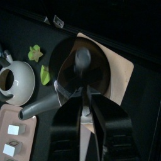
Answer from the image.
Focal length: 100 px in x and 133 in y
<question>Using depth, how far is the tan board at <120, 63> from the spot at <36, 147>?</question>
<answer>35.1 centimetres</answer>
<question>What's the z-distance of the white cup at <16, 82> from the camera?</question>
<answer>31.3 centimetres</answer>
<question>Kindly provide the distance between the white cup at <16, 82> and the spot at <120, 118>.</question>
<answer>33.5 centimetres</answer>
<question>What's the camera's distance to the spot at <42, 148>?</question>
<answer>34.8 centimetres</answer>
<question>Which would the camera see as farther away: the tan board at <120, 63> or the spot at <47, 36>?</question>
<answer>the spot at <47, 36></answer>
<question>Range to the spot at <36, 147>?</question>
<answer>35.1 centimetres</answer>
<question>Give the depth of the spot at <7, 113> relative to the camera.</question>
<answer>37.4 centimetres</answer>
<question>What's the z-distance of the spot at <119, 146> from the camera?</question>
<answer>6.7 centimetres</answer>
